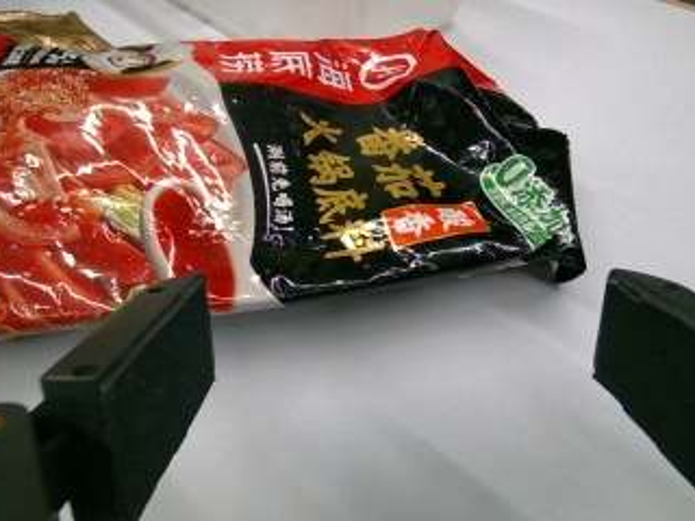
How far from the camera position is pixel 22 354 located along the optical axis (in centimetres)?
14.6

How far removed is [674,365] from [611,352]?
0.053 feet

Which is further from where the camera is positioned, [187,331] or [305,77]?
[305,77]

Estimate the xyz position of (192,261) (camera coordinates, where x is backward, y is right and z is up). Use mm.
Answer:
(-136, -44, 0)

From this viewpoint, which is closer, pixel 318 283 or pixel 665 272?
pixel 318 283

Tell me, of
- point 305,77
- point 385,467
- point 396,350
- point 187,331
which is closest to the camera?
point 187,331

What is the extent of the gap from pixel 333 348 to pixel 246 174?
0.212 feet

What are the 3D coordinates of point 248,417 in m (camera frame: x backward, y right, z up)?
(-0.136, -0.028, -0.045)

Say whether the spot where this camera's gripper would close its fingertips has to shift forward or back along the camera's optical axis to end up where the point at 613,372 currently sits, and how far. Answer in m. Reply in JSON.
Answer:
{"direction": "back", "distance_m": 0.023}

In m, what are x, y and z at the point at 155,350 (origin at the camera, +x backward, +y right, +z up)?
(-0.071, -0.029, -0.013)

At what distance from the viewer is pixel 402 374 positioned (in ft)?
0.478

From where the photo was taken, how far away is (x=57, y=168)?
14.2 cm

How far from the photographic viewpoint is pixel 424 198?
0.515 ft

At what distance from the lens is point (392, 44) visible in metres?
0.221

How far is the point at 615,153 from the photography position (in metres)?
0.222

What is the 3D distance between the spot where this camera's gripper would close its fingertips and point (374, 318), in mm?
48

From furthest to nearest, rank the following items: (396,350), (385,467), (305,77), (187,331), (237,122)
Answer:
(305,77) > (237,122) > (396,350) > (385,467) > (187,331)

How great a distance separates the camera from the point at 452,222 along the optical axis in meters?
0.147

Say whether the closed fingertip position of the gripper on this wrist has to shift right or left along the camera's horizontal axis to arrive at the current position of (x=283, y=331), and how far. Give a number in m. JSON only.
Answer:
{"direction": "left", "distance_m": 0.033}

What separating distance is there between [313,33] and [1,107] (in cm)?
13.7

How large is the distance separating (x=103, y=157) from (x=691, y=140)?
265 mm

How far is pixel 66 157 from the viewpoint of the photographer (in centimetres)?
14.5

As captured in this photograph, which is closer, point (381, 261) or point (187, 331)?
point (187, 331)

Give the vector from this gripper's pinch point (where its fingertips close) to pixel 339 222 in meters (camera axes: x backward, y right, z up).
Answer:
(-0.039, -0.015, 0.019)

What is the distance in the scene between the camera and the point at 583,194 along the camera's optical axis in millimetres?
203
